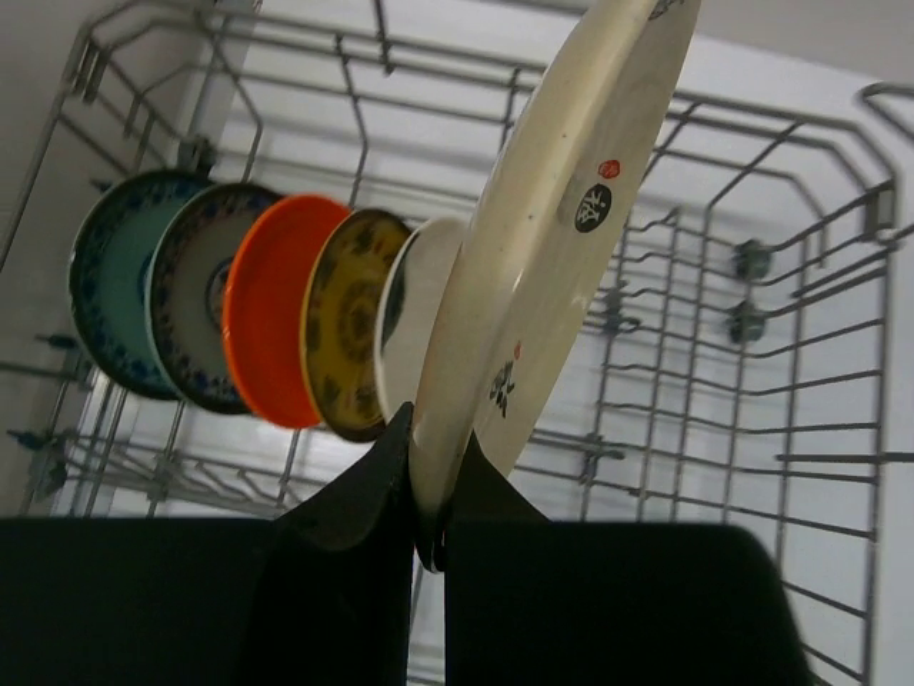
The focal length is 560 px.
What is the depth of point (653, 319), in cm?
46.4
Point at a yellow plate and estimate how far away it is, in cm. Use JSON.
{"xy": [357, 257], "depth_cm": 35.5}
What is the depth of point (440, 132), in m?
0.482
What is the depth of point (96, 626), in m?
0.030
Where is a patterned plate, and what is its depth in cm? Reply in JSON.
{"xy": [124, 225], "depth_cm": 33.3}
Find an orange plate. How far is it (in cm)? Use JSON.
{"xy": [280, 249], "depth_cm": 33.7}
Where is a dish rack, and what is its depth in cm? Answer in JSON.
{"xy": [719, 396], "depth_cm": 46.1}
